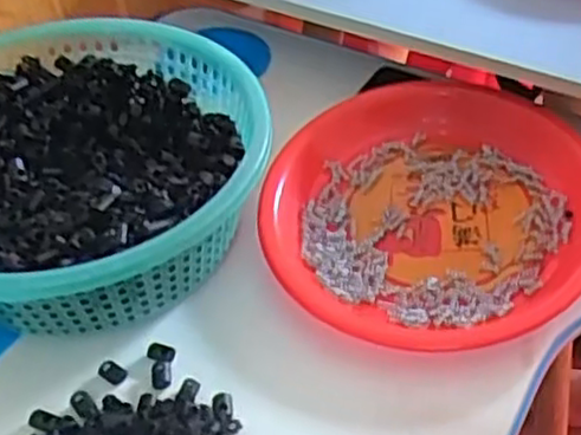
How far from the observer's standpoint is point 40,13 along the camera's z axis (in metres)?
0.69

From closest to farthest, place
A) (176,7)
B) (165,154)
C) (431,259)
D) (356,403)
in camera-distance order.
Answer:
1. (356,403)
2. (431,259)
3. (165,154)
4. (176,7)

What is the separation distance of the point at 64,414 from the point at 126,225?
11.3cm

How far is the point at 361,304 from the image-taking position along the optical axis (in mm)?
516

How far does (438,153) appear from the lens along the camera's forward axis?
0.60 m

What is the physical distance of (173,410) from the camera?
0.47 m

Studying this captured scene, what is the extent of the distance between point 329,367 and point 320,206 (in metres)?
0.14

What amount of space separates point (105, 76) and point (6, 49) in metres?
0.07

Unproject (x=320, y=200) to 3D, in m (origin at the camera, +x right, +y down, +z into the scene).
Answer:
(0.022, -0.012, 0.583)

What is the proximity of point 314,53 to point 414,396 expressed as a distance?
37.8cm

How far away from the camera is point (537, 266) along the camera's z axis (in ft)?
1.69

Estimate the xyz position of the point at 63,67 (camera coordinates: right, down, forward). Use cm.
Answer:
(-16.2, -10.9, 63.3)

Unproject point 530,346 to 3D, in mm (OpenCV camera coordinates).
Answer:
(140, 76, 465)

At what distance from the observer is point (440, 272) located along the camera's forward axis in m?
0.53

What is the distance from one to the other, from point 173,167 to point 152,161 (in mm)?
19

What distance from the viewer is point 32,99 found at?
2.009 feet

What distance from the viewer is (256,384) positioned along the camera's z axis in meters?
0.49

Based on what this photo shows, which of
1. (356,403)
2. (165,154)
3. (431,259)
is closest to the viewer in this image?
(356,403)

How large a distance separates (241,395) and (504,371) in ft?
0.50

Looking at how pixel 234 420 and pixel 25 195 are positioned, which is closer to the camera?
pixel 234 420

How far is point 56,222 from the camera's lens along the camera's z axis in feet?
1.71

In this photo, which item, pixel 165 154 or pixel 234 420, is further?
pixel 165 154

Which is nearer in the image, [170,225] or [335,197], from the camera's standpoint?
[170,225]
